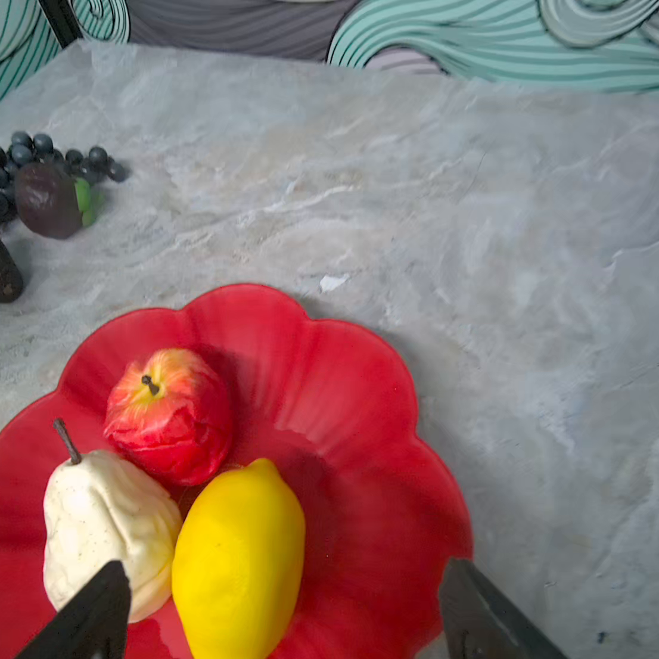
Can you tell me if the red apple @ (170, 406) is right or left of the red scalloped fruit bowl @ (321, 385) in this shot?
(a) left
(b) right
a

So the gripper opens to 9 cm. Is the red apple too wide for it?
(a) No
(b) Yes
a

